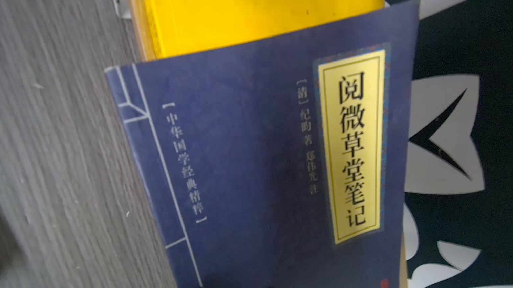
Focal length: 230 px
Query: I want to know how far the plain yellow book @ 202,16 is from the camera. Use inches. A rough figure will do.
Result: 4 in
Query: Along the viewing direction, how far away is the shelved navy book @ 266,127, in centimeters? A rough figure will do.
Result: 9 cm
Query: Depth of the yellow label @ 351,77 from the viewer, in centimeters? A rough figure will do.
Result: 10 cm
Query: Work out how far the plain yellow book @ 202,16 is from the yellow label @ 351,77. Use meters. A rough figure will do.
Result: 0.07 m
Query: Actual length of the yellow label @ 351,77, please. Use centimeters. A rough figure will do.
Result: 9 cm
